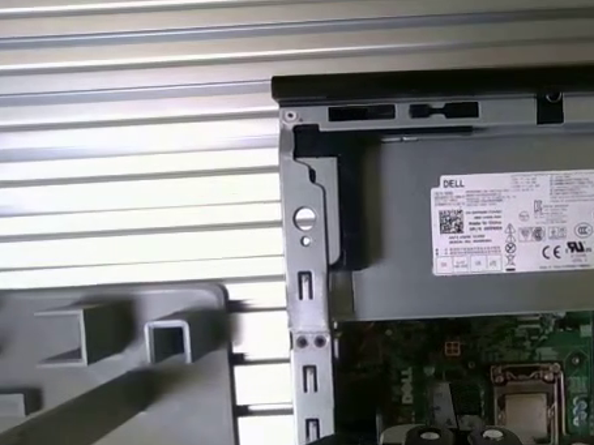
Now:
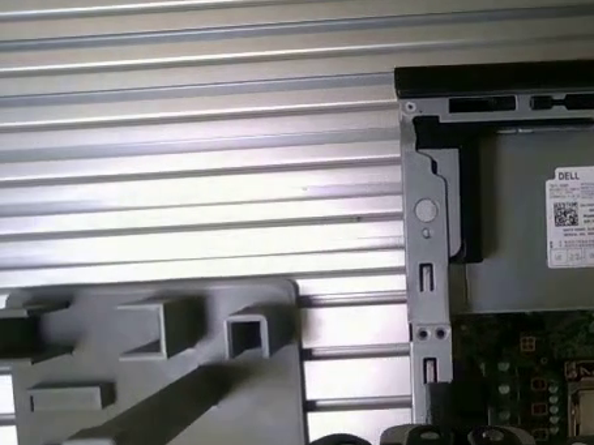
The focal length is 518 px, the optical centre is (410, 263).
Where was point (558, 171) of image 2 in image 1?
[442, 179]
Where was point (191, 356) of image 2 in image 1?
[117, 362]
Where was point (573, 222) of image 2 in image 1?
[459, 230]
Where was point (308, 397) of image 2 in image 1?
[239, 402]
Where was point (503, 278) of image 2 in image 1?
[389, 286]
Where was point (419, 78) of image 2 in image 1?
[297, 87]
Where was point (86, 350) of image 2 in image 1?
[10, 356]
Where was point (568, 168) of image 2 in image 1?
[453, 176]
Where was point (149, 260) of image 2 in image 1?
[76, 265]
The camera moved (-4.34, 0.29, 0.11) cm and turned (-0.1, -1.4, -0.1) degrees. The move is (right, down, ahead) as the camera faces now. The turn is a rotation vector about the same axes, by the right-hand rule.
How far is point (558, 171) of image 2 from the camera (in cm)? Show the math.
Match in image 1: (442, 179)
Lens distortion: small
Corrected for the turn = (442, 179) rotated by (0.1, 1.4, 0.1) degrees = (455, 178)
Disparity in x = 455 - 558 = -103 px
Pixels from centre = 455 - 410 = 45 px
Depth = (focal length * move right - pixels from centre * move ahead) / disparity = (518 * (-4.34) - 45 * 0.11) / (-103) = (-2248.12 - 4.95) / (-103) = -2253.07 / (-103) = 21.9 cm
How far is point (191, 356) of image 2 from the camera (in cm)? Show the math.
Match in image 1: (117, 362)
Lens distortion: small
Corrected for the turn = (117, 362) rotated by (0.1, 1.4, 0.1) degrees = (133, 359)
Disparity in x = 133 - 191 = -58 px
Pixels from centre = 133 - 410 = -277 px
Depth = (focal length * move right - pixels from centre * move ahead) / disparity = (518 * (-4.34) - (-277) * 0.11) / (-58) = (-2248.12 - (-30.47)) / (-58) = -2217.65 / (-58) = 38.2 cm
